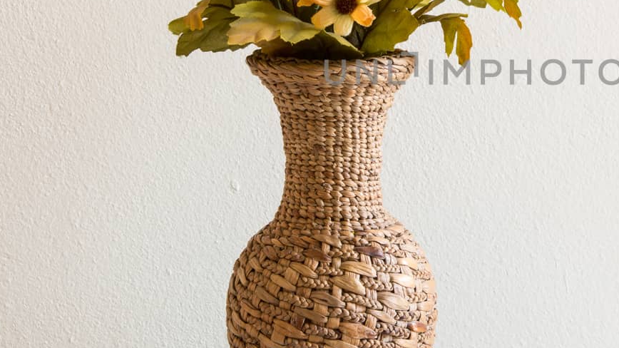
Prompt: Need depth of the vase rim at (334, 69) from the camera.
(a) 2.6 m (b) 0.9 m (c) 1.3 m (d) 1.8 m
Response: (c) 1.3 m

